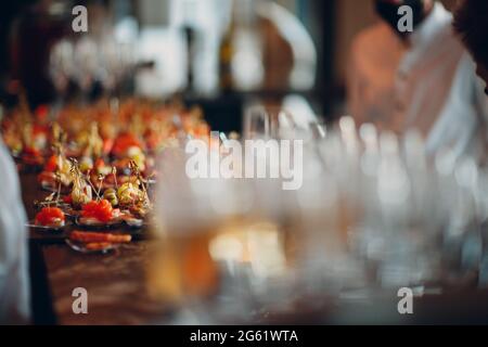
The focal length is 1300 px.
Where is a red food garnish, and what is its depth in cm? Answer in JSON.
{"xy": [98, 210], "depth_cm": 170.4}
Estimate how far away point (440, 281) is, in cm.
145.4
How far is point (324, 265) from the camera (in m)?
1.48
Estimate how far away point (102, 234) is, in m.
1.65
